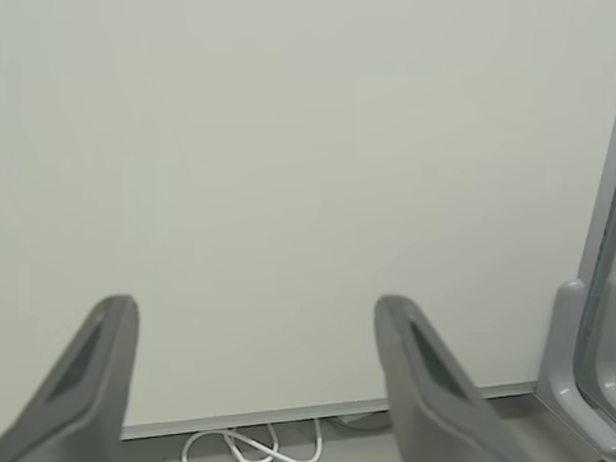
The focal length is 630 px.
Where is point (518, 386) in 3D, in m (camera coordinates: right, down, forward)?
(0.308, 0.227, 0.911)

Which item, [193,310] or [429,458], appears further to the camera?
[193,310]

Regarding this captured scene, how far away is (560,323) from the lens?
0.878 meters

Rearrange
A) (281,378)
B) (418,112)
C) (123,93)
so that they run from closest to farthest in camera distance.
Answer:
(123,93) → (418,112) → (281,378)

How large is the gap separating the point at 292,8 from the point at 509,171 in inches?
13.01

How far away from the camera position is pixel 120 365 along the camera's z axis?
0.303ft

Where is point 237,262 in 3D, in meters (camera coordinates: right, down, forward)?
(-0.082, 0.037, 0.732)

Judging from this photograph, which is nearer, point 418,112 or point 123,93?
point 123,93

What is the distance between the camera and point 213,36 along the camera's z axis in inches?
25.17

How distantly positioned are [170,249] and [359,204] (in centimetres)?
22.7

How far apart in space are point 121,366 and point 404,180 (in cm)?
67.5

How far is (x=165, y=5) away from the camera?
0.618m

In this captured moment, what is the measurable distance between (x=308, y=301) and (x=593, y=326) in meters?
0.432

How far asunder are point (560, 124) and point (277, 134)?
0.348 m

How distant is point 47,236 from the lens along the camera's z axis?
667 mm

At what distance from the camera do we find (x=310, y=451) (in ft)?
2.828

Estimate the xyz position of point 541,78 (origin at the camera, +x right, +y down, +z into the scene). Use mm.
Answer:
(270, -176, 744)

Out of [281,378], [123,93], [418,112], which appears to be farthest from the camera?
[281,378]

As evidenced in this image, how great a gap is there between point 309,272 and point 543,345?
37.6cm

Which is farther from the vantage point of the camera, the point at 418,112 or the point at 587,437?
the point at 587,437

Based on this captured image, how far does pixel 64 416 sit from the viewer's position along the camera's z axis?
7.7cm

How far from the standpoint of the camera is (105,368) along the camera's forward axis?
0.087 metres

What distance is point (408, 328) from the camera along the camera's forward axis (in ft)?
0.315
